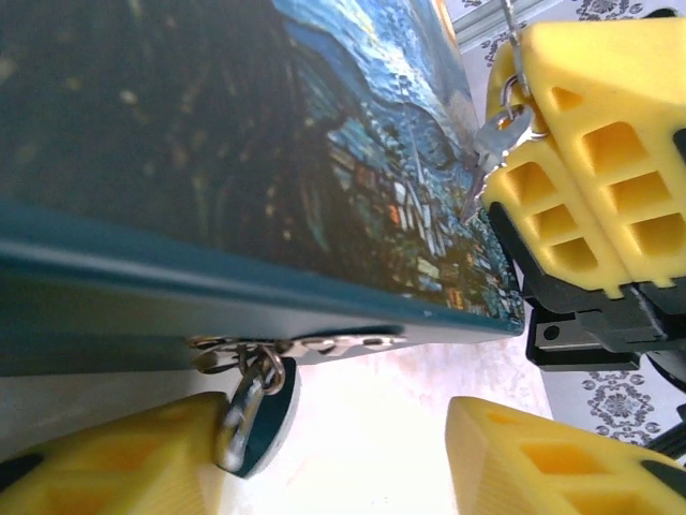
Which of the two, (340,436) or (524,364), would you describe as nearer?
(340,436)

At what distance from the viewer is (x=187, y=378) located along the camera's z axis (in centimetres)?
11.0

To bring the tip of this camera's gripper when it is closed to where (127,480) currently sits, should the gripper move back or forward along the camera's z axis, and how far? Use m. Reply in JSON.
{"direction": "back", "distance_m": 0.036}

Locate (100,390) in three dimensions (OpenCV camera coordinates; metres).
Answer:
(-0.052, 0.028, 0.092)

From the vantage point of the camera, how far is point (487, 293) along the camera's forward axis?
90 mm

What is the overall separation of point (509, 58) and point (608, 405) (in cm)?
60.8

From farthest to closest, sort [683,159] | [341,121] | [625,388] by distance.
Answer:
1. [625,388]
2. [683,159]
3. [341,121]

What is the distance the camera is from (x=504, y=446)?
6.8 centimetres

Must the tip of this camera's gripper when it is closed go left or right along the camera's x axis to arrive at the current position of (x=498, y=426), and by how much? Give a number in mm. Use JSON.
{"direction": "right", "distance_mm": 28}

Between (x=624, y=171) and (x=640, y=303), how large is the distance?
0.04 meters

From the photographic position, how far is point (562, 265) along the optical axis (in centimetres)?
11.2

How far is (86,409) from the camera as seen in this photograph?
0.09 meters

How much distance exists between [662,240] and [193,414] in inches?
4.25

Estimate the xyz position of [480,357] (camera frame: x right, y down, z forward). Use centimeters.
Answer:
(11.4, 7.6, 33.2)

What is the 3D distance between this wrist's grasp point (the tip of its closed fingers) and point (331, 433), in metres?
0.07

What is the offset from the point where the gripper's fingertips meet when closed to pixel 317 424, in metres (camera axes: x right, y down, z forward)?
(-0.007, 0.023, 0.055)

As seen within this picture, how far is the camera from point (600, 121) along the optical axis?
0.283 feet

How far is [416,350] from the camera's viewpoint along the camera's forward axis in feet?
0.77

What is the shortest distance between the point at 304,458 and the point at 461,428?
0.240ft

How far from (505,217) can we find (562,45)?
4.2 centimetres

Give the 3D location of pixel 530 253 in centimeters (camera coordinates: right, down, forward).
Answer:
(5.3, -0.2, 11.6)

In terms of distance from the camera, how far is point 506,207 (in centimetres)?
11.2

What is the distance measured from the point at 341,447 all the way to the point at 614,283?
0.348 ft

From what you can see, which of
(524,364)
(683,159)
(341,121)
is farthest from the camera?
(524,364)

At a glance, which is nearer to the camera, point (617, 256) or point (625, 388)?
point (617, 256)

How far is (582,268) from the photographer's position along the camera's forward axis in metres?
0.11
